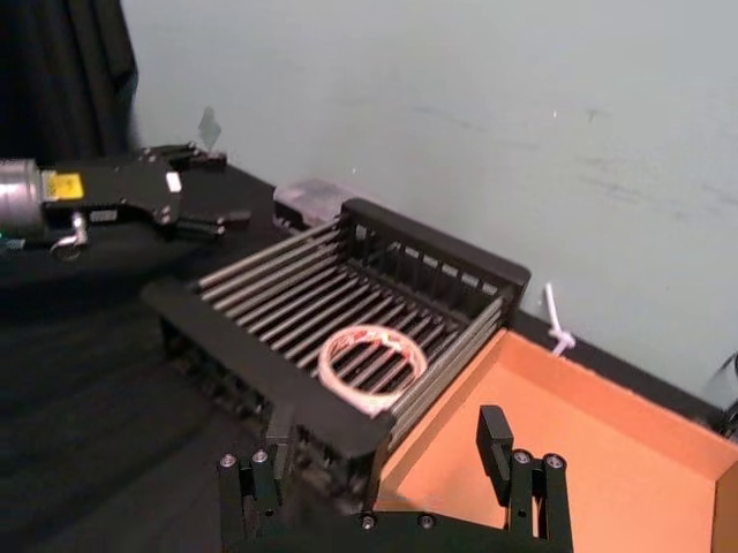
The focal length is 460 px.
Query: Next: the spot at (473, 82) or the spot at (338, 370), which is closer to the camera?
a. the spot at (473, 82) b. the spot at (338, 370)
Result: b. the spot at (338, 370)
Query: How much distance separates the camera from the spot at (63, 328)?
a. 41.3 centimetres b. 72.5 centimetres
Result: a. 41.3 centimetres
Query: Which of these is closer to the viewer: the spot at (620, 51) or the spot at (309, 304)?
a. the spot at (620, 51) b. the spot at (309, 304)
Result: a. the spot at (620, 51)
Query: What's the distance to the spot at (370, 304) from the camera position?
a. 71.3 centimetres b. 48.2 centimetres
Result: b. 48.2 centimetres
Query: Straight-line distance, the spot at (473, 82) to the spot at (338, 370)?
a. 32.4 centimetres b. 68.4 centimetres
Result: a. 32.4 centimetres
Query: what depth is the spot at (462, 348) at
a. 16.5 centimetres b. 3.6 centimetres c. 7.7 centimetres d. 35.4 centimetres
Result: d. 35.4 centimetres
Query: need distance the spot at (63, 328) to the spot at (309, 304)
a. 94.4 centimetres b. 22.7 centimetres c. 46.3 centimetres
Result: b. 22.7 centimetres
